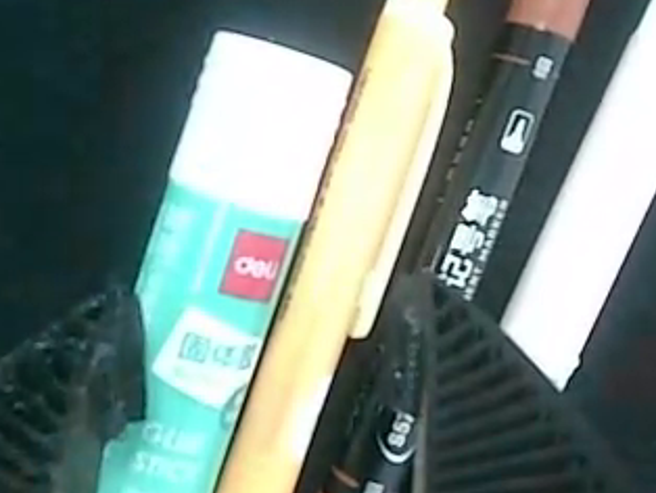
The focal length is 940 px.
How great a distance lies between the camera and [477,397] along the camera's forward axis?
0.361 feet

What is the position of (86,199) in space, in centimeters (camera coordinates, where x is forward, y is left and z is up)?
(13.4, 3.5, 0.7)

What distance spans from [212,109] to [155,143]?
0.02 m

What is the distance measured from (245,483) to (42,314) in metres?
0.04

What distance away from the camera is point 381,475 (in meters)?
0.14

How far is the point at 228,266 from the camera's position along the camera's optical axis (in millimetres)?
121

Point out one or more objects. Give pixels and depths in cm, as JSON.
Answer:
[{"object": "orange pen", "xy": [356, 289], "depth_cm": 13.2}, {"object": "white marker", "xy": [631, 159], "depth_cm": 13.6}, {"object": "glue stick", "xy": [216, 331], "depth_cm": 12.2}, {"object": "brown marker", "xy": [533, 78], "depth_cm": 13.5}]

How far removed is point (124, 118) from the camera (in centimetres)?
13.3

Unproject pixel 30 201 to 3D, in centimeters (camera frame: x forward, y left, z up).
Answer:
(13.3, 4.3, 0.6)

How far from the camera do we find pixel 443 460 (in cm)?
10.0

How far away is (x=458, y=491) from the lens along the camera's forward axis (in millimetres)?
96

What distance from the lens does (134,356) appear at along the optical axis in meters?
0.12

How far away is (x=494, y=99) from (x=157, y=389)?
0.204ft

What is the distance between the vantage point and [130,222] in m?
0.14

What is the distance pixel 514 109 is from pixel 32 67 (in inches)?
2.70
